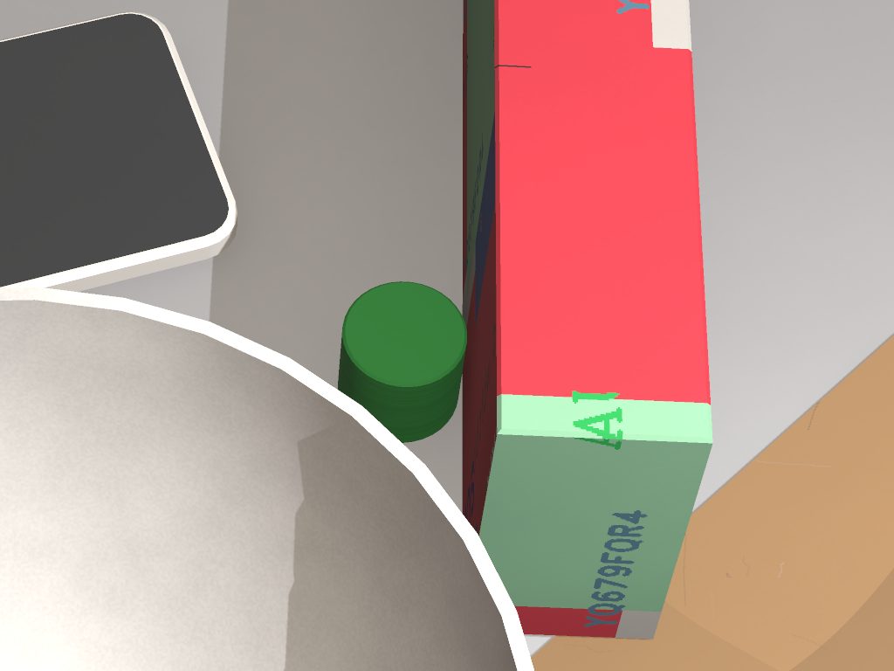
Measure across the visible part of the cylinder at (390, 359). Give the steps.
Real size ~ 2.6 cm
Edges: (341, 352), (462, 370)
Size in pixels = sqrt((462 - 341)**2 + (370 - 352)**2) = 122 px
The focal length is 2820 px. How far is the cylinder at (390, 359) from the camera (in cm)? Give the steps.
Distance = focal length * real size / size in pixels = 2820 * 2.6 / 122 = 60.1 cm
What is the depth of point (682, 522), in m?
0.556
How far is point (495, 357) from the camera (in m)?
0.540
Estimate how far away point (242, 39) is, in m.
0.680
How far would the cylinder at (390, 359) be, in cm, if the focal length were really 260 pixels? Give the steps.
Distance = focal length * real size / size in pixels = 260 * 2.6 / 122 = 5.5 cm
